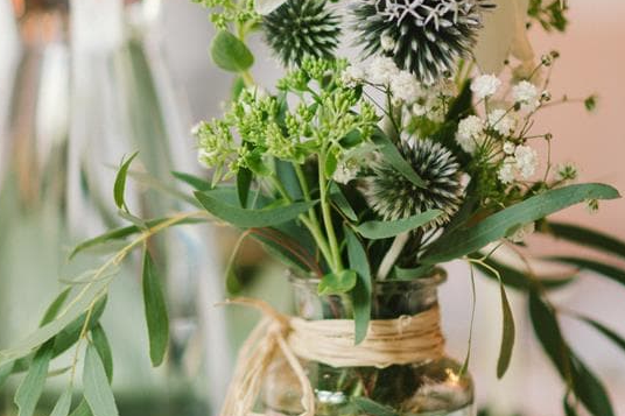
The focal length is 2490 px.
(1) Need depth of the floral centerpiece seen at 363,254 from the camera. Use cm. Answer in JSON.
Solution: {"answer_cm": 71.4}
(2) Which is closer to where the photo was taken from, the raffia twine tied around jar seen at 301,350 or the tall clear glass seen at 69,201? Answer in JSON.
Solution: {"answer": "raffia twine tied around jar"}
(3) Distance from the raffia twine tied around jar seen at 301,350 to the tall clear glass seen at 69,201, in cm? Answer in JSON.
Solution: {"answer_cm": 15.1}
